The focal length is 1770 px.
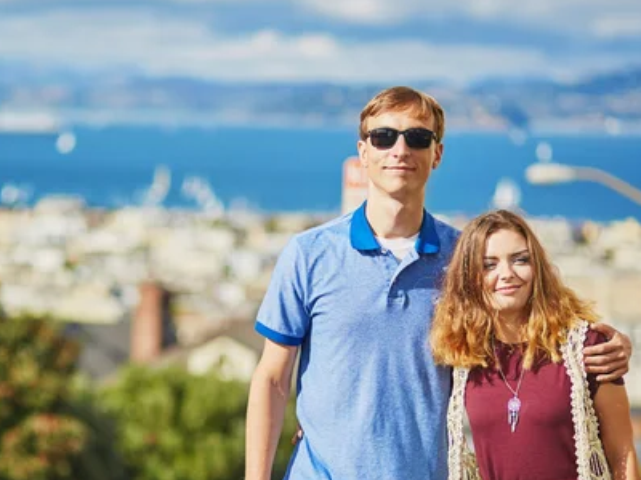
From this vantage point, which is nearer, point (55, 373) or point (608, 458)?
point (608, 458)

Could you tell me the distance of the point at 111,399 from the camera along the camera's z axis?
40.9m

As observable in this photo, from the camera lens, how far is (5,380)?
2567 centimetres

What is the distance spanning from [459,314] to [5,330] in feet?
72.1

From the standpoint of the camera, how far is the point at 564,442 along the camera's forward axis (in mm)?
4228

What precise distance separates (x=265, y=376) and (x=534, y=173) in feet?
60.1

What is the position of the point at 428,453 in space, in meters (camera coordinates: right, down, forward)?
(0.27, 0.54, 4.43)

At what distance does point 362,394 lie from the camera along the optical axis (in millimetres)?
4440

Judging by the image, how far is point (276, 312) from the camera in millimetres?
4574

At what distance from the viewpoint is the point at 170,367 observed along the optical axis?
43257 millimetres

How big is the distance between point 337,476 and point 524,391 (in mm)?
553

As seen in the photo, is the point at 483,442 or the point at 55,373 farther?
the point at 55,373

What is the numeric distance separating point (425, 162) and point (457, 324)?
53cm

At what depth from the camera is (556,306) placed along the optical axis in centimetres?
431

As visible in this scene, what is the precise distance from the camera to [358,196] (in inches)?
271

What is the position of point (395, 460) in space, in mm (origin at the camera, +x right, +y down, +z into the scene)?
(187, 552, 4424)

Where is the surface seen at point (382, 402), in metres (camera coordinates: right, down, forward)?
(0.15, 0.41, 4.43)

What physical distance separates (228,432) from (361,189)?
109ft

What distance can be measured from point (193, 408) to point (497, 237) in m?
35.3

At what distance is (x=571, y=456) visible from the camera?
4.24 m

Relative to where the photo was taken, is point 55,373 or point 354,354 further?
point 55,373
